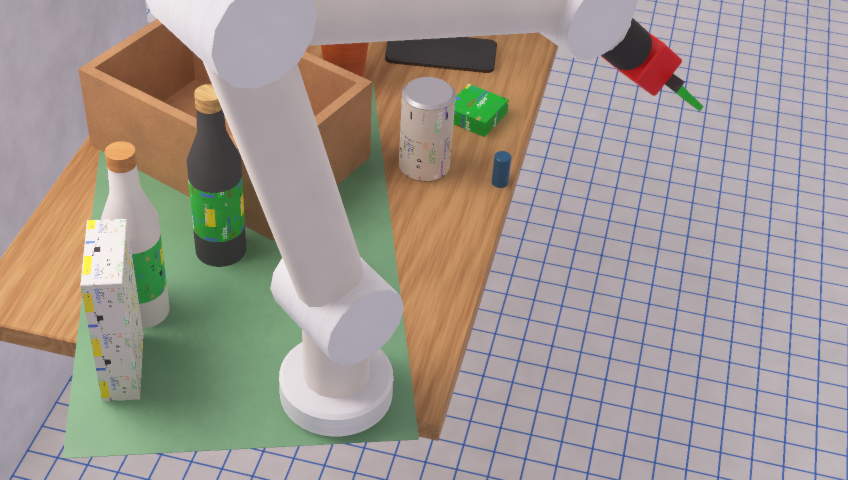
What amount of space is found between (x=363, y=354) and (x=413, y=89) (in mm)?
430

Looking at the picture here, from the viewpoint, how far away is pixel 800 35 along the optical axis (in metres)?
3.40

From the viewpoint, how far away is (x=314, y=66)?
5.315 feet

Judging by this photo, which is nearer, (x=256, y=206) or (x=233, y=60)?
(x=233, y=60)

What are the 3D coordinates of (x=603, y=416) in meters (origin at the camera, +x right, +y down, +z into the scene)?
(0.336, 0.331, 2.419)

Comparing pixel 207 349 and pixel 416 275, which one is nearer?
pixel 207 349

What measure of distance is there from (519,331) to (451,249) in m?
1.04

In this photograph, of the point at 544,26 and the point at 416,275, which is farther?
the point at 416,275

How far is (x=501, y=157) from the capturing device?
1.62 m

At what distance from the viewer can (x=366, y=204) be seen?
1.61 m

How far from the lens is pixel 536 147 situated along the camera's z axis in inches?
117.98

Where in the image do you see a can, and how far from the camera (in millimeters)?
(426, 128), 1583 millimeters

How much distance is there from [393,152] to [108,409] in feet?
1.74

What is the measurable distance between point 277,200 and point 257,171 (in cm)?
3.7

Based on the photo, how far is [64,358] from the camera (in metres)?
2.38

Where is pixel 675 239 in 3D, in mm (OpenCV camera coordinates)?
(543, -1, 2789)

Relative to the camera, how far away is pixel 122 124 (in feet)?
5.24

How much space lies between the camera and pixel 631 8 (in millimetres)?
1257
